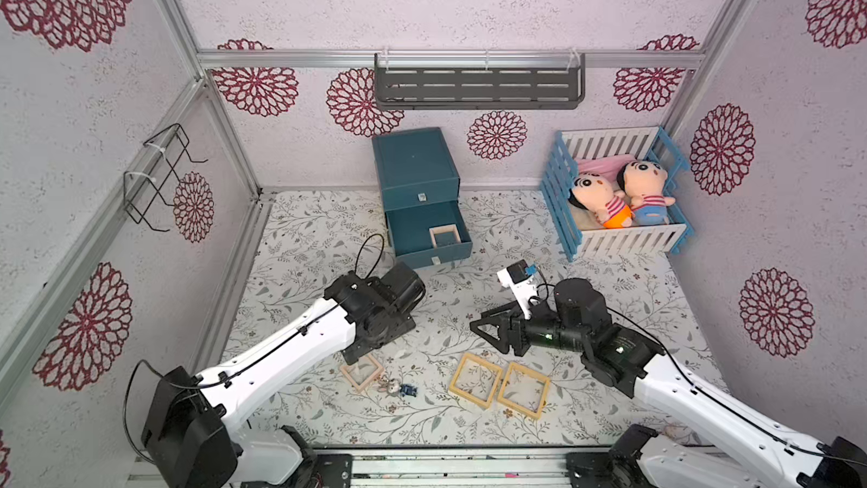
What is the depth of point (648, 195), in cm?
104.1
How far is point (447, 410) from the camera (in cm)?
83.6
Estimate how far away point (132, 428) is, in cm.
46.9
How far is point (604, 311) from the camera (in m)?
0.586
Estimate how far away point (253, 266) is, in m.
1.071
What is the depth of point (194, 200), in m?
0.978
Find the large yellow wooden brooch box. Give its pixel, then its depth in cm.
(477, 380), 87.5 cm
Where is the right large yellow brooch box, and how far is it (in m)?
(521, 387), 0.863 m
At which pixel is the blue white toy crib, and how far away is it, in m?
(614, 191), 1.080 m
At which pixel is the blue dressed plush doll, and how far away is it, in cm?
(641, 181), 104.1 cm
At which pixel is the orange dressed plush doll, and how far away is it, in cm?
(610, 208), 104.3 cm
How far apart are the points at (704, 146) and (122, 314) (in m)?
1.320
